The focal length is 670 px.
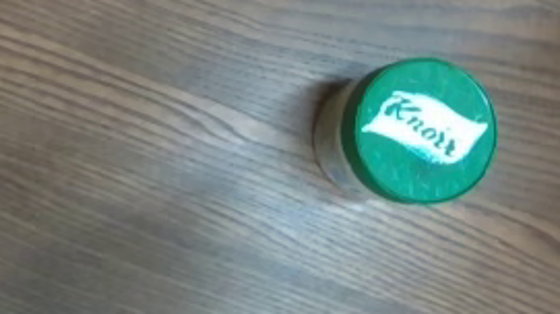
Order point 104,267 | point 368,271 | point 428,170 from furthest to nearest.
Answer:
1. point 368,271
2. point 104,267
3. point 428,170

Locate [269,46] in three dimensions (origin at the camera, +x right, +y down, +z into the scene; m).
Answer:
(-0.006, -0.062, 0.376)

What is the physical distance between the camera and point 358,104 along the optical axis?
0.296m

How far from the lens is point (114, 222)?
0.360 metres

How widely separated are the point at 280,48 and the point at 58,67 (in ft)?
0.402

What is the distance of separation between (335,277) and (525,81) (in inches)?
6.28

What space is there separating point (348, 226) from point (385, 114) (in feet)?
0.337

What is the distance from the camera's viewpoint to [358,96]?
0.301 m

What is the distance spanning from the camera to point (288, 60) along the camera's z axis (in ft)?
1.238

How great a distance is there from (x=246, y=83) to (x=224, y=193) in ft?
0.203

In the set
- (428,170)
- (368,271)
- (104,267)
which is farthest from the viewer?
(368,271)

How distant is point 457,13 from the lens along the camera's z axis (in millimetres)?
394

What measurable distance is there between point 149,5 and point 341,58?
112mm

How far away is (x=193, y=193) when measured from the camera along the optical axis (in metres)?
0.367

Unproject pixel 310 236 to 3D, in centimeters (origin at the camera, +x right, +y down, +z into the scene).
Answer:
(1.6, 4.4, 37.7)

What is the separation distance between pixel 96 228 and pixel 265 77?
0.407 ft

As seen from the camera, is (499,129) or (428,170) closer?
(428,170)

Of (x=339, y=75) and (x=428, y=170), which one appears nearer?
(x=428, y=170)

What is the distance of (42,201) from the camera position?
354mm

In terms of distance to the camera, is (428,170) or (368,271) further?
(368,271)

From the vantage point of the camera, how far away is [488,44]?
0.397m

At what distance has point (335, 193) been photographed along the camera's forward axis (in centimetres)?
38.0

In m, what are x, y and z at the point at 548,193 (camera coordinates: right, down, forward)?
(0.155, 0.020, 0.401)
